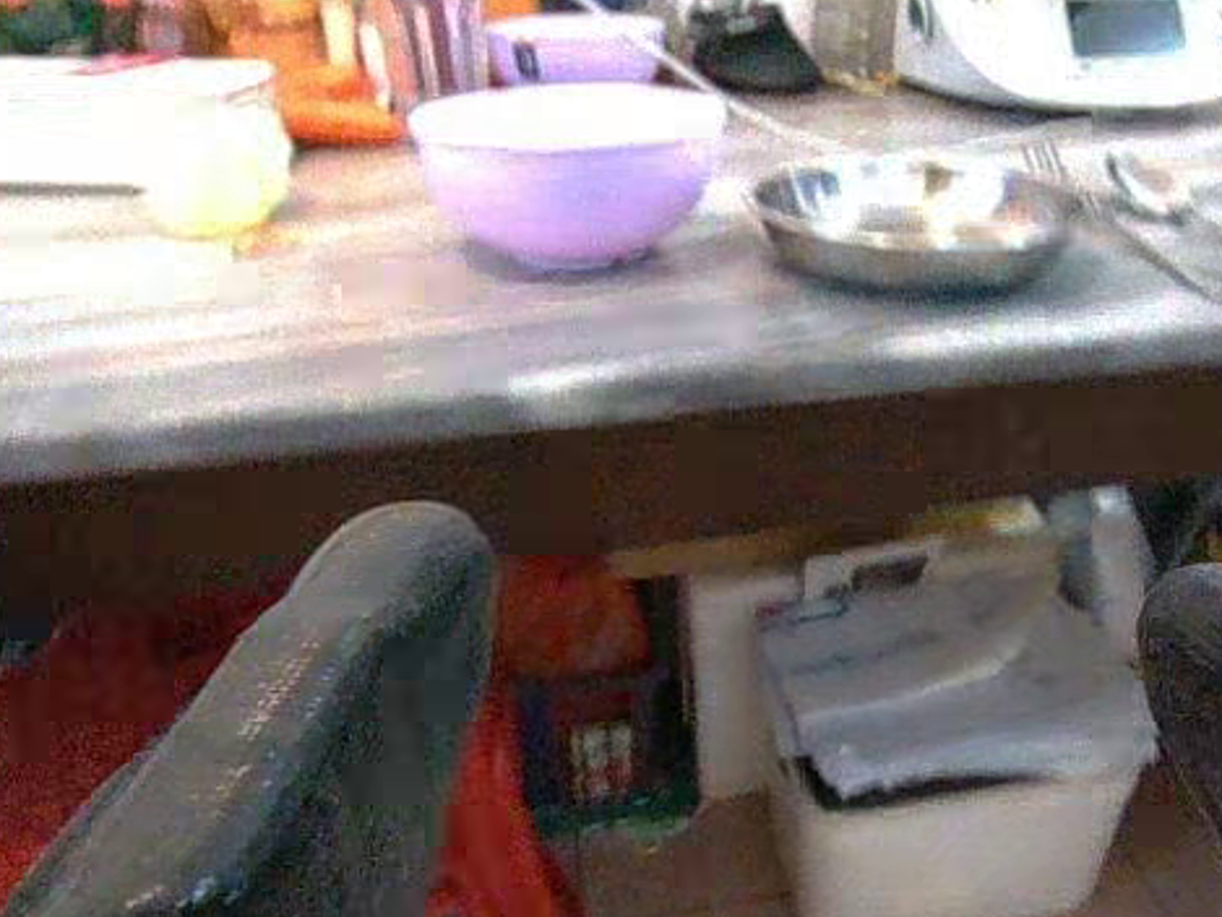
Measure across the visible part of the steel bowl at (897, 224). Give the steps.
Physical span ~ 15.0 cm
Endpoints: (762, 224), (1072, 224)
Apparent span = 1072 - 762 = 310 px
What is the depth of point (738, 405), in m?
0.410
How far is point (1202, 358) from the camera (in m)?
0.446
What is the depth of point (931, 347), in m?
0.421
